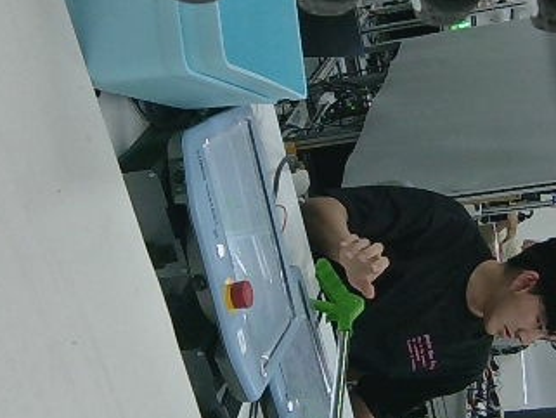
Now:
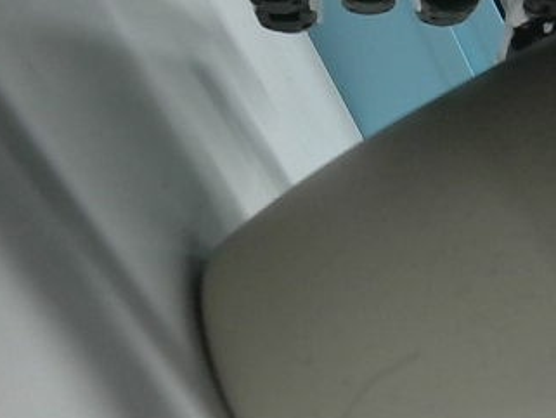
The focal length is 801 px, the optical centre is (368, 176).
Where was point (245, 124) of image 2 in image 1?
out of view
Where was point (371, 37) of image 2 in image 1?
out of view
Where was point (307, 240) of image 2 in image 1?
out of view
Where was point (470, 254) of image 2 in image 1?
out of view
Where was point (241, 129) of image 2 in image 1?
out of view
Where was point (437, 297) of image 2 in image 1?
out of view
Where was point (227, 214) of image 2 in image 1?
out of view
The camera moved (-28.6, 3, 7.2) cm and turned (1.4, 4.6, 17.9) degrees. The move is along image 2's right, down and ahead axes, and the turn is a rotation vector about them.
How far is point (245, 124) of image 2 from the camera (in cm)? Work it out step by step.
In image 1: out of view, so can't triangulate
Estimated depth ≈ 25.5 cm
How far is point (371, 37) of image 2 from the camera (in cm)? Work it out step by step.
In image 1: out of view, so can't triangulate
Estimated depth ≈ 53.8 cm
